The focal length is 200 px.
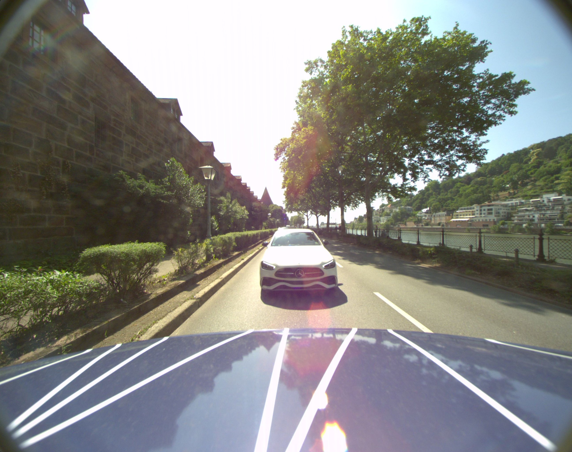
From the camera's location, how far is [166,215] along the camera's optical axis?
1057 centimetres

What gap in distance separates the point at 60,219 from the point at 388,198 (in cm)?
3193

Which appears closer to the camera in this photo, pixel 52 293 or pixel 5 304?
pixel 5 304

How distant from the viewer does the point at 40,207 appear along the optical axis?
634 centimetres

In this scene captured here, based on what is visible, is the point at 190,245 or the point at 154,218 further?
the point at 190,245

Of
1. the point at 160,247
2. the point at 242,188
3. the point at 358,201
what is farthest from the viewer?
the point at 358,201

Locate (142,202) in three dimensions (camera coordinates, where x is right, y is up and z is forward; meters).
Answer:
(-6.25, 1.10, 8.71)

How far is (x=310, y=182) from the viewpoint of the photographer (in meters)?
35.0

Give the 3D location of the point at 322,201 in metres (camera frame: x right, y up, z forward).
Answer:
(9.86, 7.45, 55.24)

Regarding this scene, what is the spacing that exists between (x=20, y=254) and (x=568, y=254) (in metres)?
18.0

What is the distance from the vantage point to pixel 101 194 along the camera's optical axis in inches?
327

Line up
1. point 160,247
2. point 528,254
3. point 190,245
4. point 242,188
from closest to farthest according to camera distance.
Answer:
point 528,254
point 160,247
point 190,245
point 242,188

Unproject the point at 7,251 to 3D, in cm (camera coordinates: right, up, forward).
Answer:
(-769, -63, 553)

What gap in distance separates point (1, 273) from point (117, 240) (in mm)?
3291

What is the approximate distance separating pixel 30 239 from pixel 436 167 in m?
25.8

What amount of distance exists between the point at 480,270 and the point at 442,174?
1671 cm

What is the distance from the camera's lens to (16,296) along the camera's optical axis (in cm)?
199

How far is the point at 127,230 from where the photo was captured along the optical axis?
8.08m

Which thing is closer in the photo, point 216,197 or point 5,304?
point 5,304

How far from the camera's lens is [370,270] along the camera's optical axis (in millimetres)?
7623

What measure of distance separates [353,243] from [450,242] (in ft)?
23.5

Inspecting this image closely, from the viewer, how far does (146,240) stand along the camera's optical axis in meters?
8.82

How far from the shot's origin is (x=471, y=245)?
11120mm
